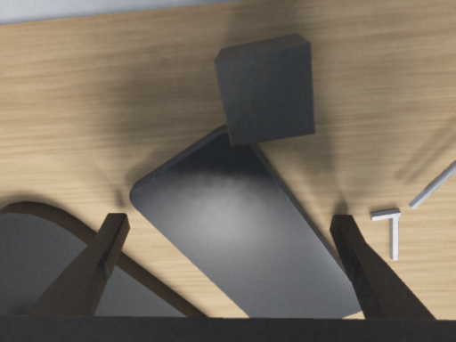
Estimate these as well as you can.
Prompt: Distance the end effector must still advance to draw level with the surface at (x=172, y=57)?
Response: roughly 1 cm

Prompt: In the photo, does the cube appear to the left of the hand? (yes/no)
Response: no

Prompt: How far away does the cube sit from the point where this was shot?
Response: roughly 10 cm

